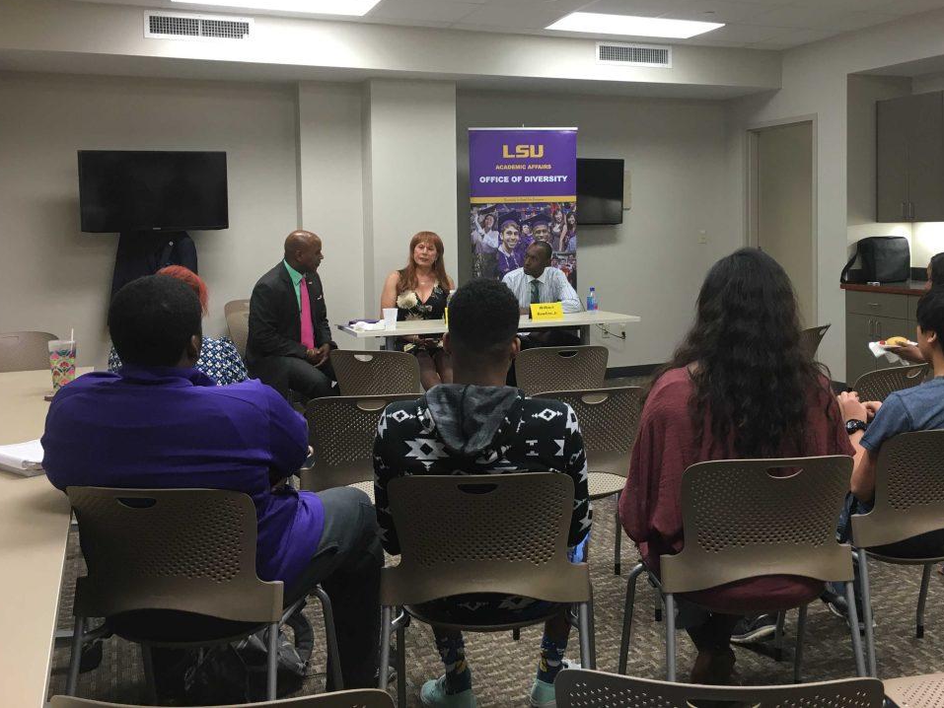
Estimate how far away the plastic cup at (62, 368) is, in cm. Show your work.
Opposite edges: (53, 340), (56, 392)
True span: about 17.7 cm
Apparent span = sqrt((56 - 53)^2 + (392 - 340)^2) = 52 px
Focal length: about 890 px
Depth = focal length * true span / apparent span = 890 * 17.7 / 52 = 302.9 cm
